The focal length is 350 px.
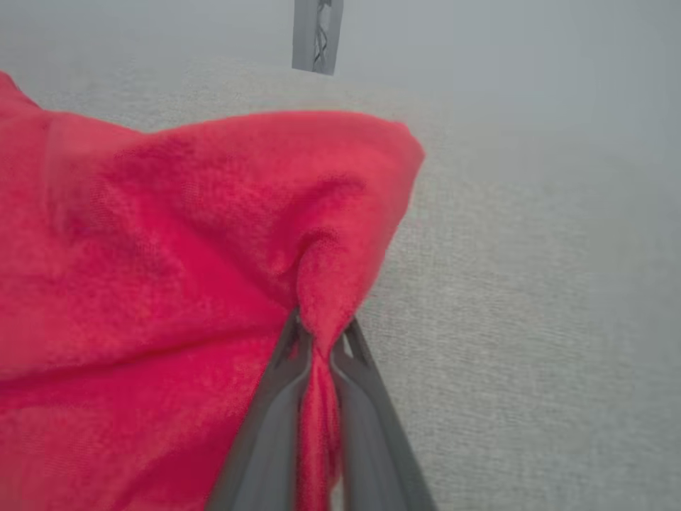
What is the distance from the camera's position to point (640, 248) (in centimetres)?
22.9

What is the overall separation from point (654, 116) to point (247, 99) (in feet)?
2.070

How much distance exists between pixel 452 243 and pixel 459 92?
19.32 inches

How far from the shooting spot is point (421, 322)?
161 millimetres

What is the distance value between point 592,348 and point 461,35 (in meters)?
0.525

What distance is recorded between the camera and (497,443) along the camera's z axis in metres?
0.134

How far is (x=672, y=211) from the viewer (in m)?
0.273

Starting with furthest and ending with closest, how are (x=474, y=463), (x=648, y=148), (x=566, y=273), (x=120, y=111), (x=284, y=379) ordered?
(x=648, y=148) → (x=120, y=111) → (x=566, y=273) → (x=474, y=463) → (x=284, y=379)

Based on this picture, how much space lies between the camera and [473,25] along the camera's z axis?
0.531 metres

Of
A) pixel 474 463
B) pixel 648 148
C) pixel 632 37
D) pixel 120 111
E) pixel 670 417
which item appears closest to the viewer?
pixel 474 463

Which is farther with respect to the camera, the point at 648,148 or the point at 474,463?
the point at 648,148

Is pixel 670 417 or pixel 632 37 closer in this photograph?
pixel 670 417

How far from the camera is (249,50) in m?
0.589

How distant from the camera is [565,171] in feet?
0.915

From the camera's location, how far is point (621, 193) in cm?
27.3

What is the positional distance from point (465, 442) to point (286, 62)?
2.051ft

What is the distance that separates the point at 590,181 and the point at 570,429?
206mm

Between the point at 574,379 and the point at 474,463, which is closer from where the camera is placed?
the point at 474,463

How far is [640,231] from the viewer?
0.791 ft

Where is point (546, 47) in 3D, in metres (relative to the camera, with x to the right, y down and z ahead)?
(0.293, -0.297, 0.532)

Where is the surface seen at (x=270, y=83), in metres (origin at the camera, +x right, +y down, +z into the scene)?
(-0.061, -0.148, 0.310)

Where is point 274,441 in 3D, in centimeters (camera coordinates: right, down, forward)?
(-1.2, 3.3, 5.9)

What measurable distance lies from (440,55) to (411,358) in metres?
0.557
